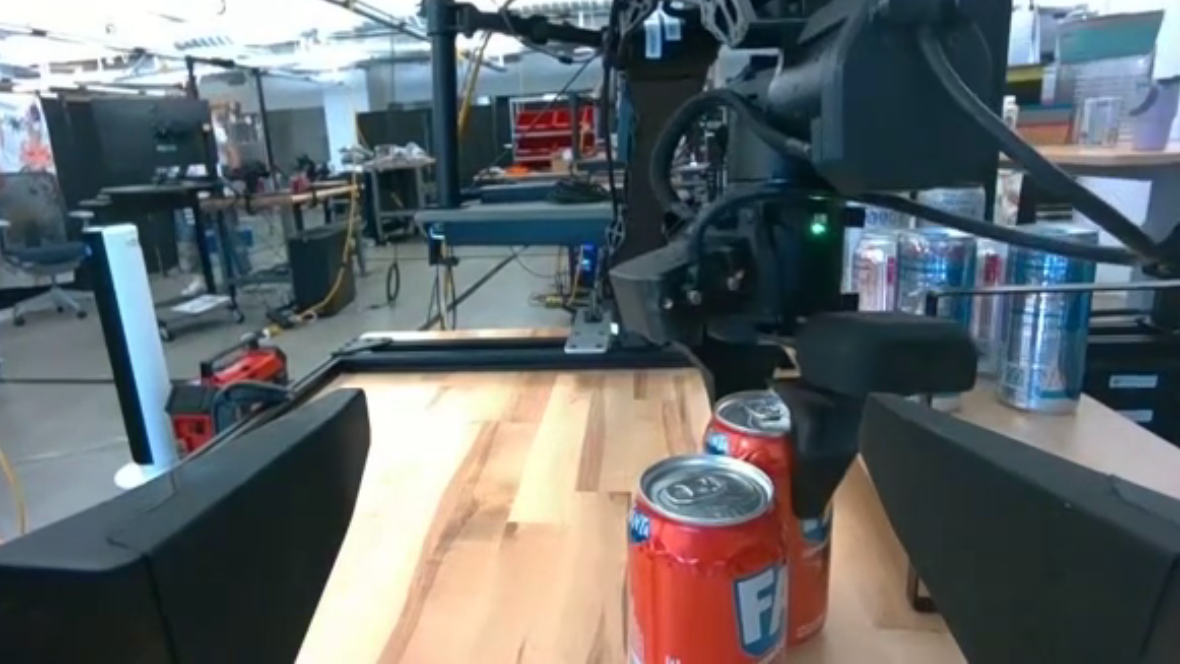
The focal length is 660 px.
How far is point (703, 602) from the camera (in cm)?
24.4
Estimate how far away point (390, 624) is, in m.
0.379
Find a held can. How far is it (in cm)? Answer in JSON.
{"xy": [756, 431], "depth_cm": 31.1}
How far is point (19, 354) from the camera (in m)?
3.956
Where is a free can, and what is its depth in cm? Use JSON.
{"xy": [709, 555], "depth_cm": 24.1}
